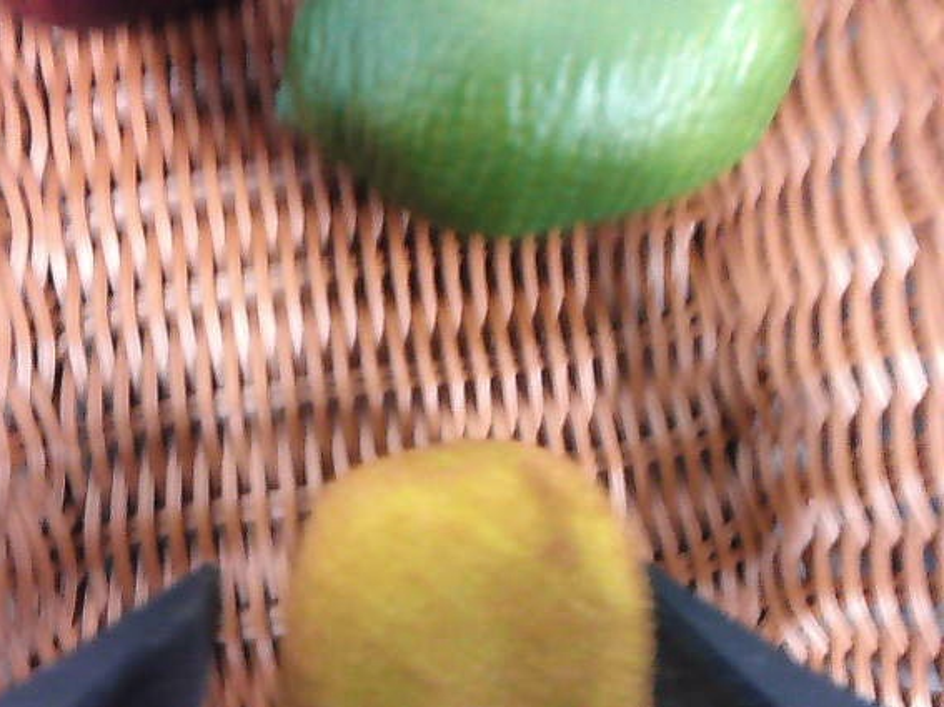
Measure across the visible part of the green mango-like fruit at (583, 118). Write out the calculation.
True span ≈ 7.9 cm
Endpoints: (280, 118), (771, 118)
Apparent span = 771 − 280 = 491 px
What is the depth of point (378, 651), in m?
0.09
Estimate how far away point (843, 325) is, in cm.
12.7
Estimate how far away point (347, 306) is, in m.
0.15
